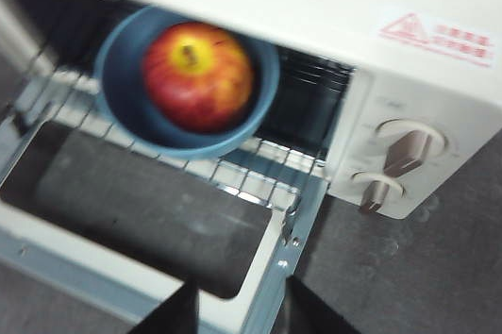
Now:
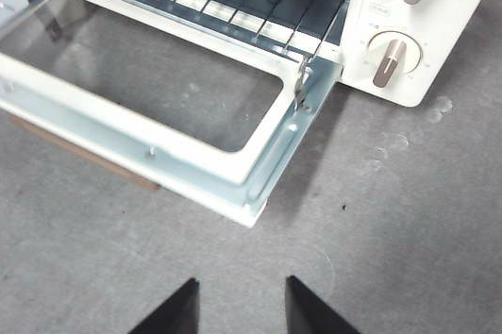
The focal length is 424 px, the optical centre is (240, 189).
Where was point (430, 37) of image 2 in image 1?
[413, 182]
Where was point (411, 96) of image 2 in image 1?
[398, 212]
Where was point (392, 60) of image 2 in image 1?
[375, 203]
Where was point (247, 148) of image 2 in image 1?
[241, 293]
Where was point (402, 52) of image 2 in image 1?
[385, 192]
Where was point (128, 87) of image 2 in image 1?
[122, 200]
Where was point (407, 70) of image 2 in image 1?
[392, 198]
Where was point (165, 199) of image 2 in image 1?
hidden
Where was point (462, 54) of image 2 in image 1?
hidden
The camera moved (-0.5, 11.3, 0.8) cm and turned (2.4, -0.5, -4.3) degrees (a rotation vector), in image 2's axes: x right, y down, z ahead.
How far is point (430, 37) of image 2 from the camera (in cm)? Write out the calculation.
Same point in image 1: (413, 182)
Lens distortion: small
Without the rotation = (413, 182) rotated by (-2.4, 0.5, 4.3) degrees = (417, 213)
Disparity in y = 213 - 37 = 176 px
Pixels from centre = 213 - 189 = 24 px
Depth = (focal length × move down - pixels from centre × move ahead) / disparity = (424 × 11.3 - 24 × 0.8) / 176 = (4791.2 - 19.2) / 176 = 4772 / 176 = 27.1 cm
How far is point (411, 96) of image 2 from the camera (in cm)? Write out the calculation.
Same point in image 1: (398, 212)
Lens distortion: small
Without the rotation = (398, 212) rotated by (-2.4, 0.5, 4.3) degrees = (400, 242)
Disparity in y = 242 - 96 = 146 px
Pixels from centre = 242 - 189 = 53 px
Depth = (focal length × move down - pixels from centre × move ahead) / disparity = (424 × 11.3 - 53 × 0.8) / 146 = (4791.2 - 42.4) / 146 = 4748.8 / 146 = 32.5 cm
